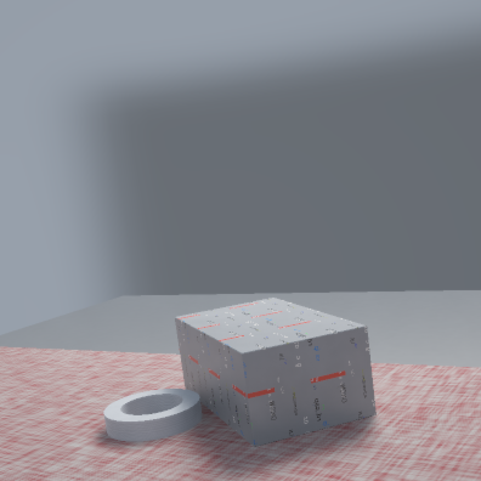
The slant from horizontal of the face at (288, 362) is 90°.
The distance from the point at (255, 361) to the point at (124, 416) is 7.5 in.
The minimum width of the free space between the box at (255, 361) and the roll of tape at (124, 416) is 0.5 in.
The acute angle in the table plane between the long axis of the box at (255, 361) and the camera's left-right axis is 69°.
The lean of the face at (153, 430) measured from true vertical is 0°.
